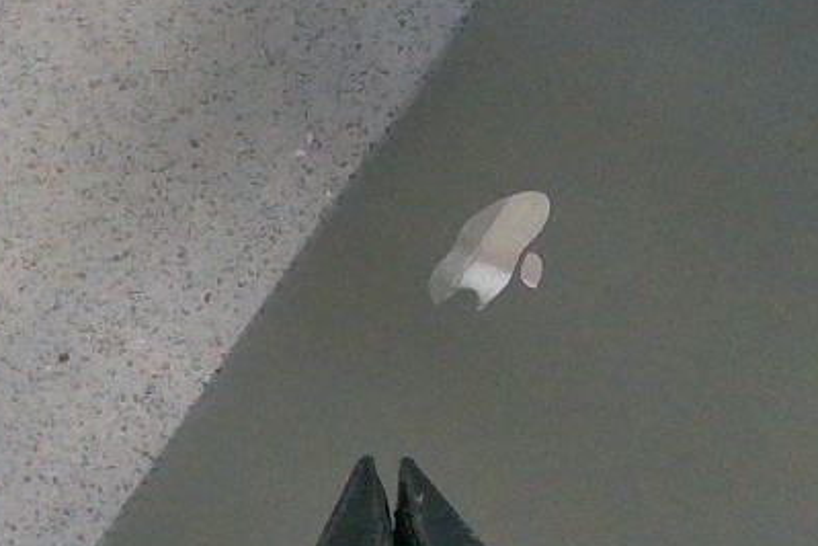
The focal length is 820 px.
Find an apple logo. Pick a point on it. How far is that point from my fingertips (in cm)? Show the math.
Where the fingertips would meet: pixel (370, 489), depth ≈ 10.2 cm
Apple logo: pixel (488, 251), depth ≈ 25.7 cm
Forward = object depth - fingertip depth = 25.7 - 10.2 = 15.5 cm
Right of the fingertips ≈ 5.1 cm
Down from the fingertips ≈ -4.2 cm
Distance = √(forward² + right² + down²) = √(15.5² + 5.1² + (-4.2)²) = 16.8 cm
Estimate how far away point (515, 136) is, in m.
0.268
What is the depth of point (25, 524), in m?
0.279
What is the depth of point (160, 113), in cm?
31.6
